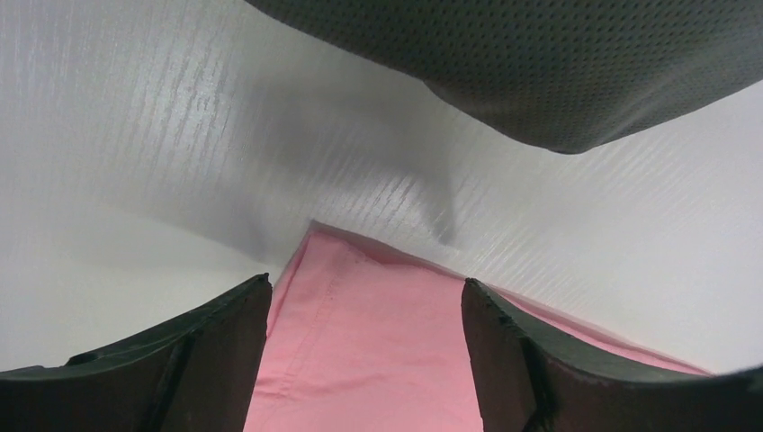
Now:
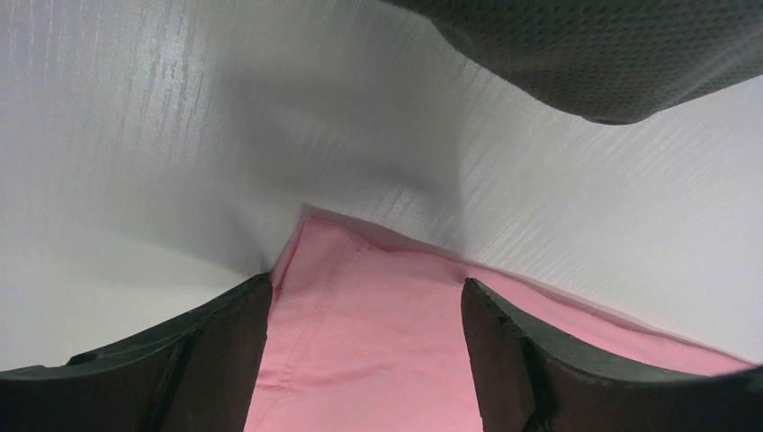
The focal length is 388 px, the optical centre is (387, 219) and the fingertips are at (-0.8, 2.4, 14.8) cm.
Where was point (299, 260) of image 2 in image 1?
[303, 271]
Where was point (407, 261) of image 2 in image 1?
[401, 273]
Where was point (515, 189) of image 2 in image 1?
[497, 208]
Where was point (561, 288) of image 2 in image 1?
[542, 302]
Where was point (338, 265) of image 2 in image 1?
[339, 275]
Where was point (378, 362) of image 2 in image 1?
[373, 372]
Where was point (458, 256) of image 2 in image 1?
[447, 269]
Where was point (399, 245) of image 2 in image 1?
[394, 259]
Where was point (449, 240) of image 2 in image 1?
[439, 254]
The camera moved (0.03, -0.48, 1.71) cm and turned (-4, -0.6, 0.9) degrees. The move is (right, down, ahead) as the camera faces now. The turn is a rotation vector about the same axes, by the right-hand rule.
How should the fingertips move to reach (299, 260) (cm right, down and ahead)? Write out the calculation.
Match in image 1: (303, 271)
Lens distortion: small
Corrected for the turn = (303, 271) rotated by (4, 0.6, -0.9) degrees = (308, 245)
Disparity in y = 245 - 260 = -15 px
Pixels from centre = 245 - 219 = 26 px
Depth = (focal length * move down - pixels from centre * move ahead) / disparity = (388 * (-0.48) - 26 * 1.71) / (-15) = (-186.24 - 44.46) / (-15) = -230.7 / (-15) = 15.4 cm
Right of the camera = (x - centre x) * depth / focal length = (299 - 387) * 15.4 / 388 = -3.5 cm
Down from the camera = (y - centre y) * depth / focal length = (260 - 219) * 15.4 / 388 = 1.6 cm
Offset = (right, down, depth) - fingertips = (-3.5, 1.6, 15.4) - (-0.8, 2.4, 14.8) = (-2.7, -0.8, 0.6) cm
Between the fingers? maybe
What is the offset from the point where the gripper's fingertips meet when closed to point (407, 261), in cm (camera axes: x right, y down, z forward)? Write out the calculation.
Match in image 1: (401, 273)
Lens distortion: small
Corrected for the turn = (401, 273) rotated by (4, 0.6, -0.9) degrees = (406, 245)
Disparity in y = 245 - 261 = -16 px
Pixels from centre = 245 - 219 = 26 px
Depth = (focal length * move down - pixels from centre * move ahead) / disparity = (388 * (-0.48) - 26 * 1.71) / (-16) = (-186.24 - 44.46) / (-16) = -230.7 / (-16) = 14.4 cm
Right of the camera = (x - centre x) * depth / focal length = (407 - 387) * 14.4 / 388 = 0.7 cm
Down from the camera = (y - centre y) * depth / focal length = (261 - 219) * 14.4 / 388 = 1.6 cm
Offset = (right, down, depth) - fingertips = (0.7, 1.6, 14.4) - (-0.8, 2.4, 14.8) = (1.5, -0.8, -0.4) cm
Between the fingers? yes
